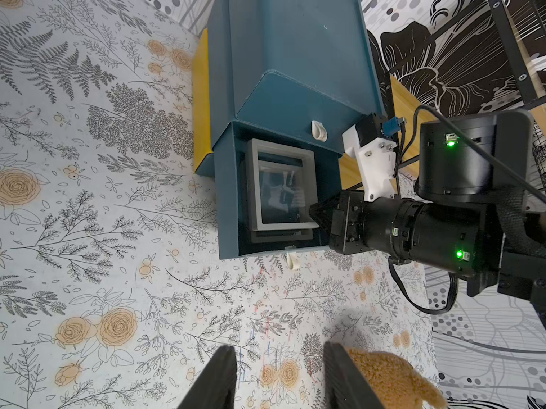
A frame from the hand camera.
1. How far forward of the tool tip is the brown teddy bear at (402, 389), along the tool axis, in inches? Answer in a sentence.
The fingertips would come level with the brown teddy bear at (402, 389) after a forward move of 6.0 in.
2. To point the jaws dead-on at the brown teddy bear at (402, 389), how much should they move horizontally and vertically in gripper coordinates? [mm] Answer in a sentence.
The alignment correction needed for the brown teddy bear at (402, 389) in the end effector's frame is 191 mm right and 293 mm down.
